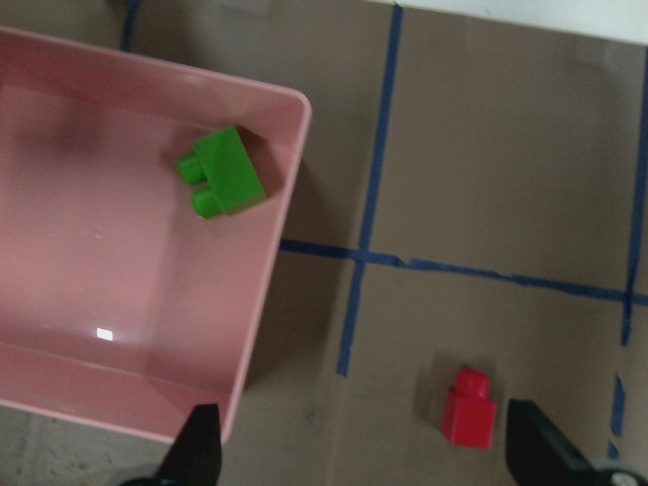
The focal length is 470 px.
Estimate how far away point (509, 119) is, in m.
0.415
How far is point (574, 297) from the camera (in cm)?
40.4
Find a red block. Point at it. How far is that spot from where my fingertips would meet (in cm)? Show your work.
Where the fingertips would meet: pixel (360, 412), depth ~ 16.0 cm
Red block: pixel (469, 408), depth ~ 37.6 cm
Ahead = object depth - fingertip depth = 37.6 - 16.0 = 21.6 cm
Right of the fingertips ~ 10.2 cm
Down from the fingertips ~ 7.5 cm
Straight-line distance = sqrt(ahead**2 + right**2 + down**2) = sqrt(21.6**2 + 10.2**2 + 7.5**2) = 25.0 cm
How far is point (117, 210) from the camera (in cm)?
39.8
